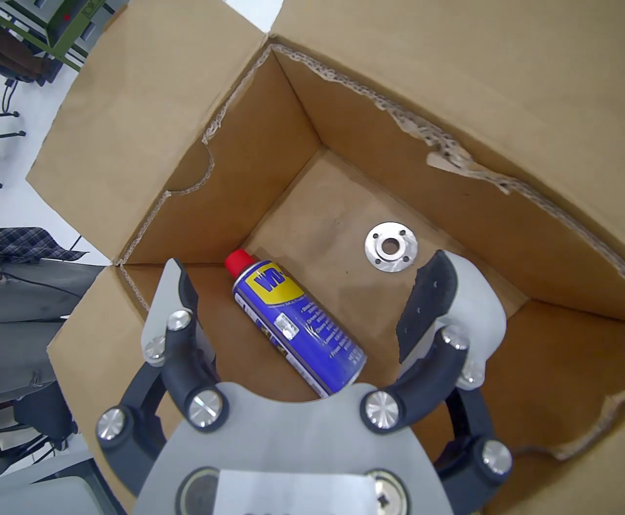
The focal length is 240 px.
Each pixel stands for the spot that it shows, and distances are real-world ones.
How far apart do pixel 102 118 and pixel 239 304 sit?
0.695 feet

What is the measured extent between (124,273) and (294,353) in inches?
6.79

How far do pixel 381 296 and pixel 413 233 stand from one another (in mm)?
79

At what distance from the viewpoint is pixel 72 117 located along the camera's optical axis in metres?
0.18

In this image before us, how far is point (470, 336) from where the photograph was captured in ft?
0.22

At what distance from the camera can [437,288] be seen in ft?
0.27

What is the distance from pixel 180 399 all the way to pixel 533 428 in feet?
0.61

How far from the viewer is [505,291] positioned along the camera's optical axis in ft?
0.72

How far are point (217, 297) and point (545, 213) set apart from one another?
27.4 centimetres

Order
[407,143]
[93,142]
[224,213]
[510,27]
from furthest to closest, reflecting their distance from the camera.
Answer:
[224,213]
[93,142]
[407,143]
[510,27]

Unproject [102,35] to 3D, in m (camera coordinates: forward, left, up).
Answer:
(0.170, 0.162, 0.177)

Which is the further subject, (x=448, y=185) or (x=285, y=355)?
(x=285, y=355)

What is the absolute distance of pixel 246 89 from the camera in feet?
0.58

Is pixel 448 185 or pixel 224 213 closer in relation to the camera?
pixel 448 185

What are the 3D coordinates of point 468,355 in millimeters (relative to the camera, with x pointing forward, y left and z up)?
(64, -49, -31)

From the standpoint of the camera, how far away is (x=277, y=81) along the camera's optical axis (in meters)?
0.19

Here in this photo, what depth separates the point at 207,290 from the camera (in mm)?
258

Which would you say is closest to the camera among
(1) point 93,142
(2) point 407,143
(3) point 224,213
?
(2) point 407,143

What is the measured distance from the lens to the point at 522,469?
10.6 cm

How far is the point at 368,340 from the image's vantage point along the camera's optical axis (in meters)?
0.27

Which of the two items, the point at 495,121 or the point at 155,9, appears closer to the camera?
the point at 495,121

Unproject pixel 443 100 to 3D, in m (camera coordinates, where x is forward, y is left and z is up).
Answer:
(0.114, -0.074, 0.078)

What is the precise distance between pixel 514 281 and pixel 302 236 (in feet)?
0.75
